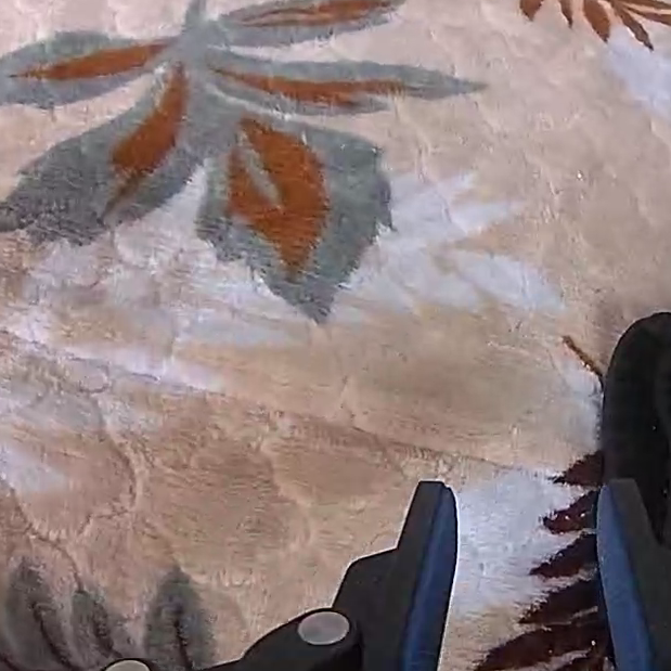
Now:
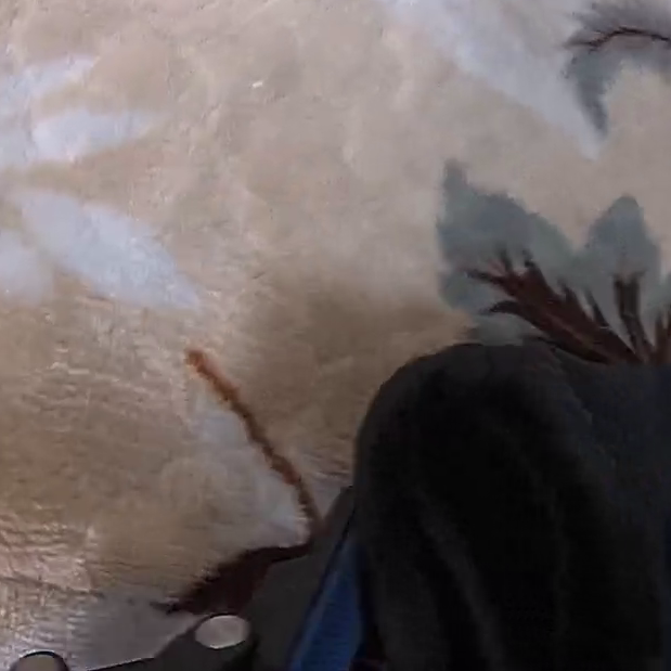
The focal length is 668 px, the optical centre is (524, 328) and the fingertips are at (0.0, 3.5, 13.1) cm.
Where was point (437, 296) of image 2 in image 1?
out of view
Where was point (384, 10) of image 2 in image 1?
[647, 108]
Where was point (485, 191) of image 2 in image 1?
out of view
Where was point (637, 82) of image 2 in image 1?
out of view
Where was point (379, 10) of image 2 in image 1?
[644, 109]
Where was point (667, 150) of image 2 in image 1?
out of view
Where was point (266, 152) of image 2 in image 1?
[591, 217]
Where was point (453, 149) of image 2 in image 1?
out of view
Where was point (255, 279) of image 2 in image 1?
[597, 293]
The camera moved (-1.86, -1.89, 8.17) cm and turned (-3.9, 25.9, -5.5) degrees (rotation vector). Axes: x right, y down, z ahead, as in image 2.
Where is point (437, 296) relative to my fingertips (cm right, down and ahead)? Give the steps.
Same point in image 1: out of view, so can't triangulate
Estimated depth: about 16.4 cm
Right of the camera = (x - centre x) * depth / focal length = (437 - 524) * 16.4 / 668 = -2.1 cm
Down from the camera = (y - centre y) * depth / focal length = (296 - 328) * 16.4 / 668 = -0.8 cm
Offset = (right, down, depth) - fingertips = (-2.1, -0.8, 16.4) - (0.0, 3.5, 13.1) = (-2.1, -4.3, 3.3) cm
Between the fingers? no
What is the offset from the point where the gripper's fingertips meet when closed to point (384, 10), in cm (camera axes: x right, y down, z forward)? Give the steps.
Same point in image 1: (647, 108)
Lens distortion: too large to triangulate
Estimated depth: about 16.7 cm
Right of the camera: about -3.9 cm
Down from the camera: about -8.8 cm
Offset = (right, down, depth) - fingertips = (-3.9, -8.8, 16.7) - (0.0, 3.5, 13.1) = (-3.9, -12.3, 3.6) cm
Between the fingers? no
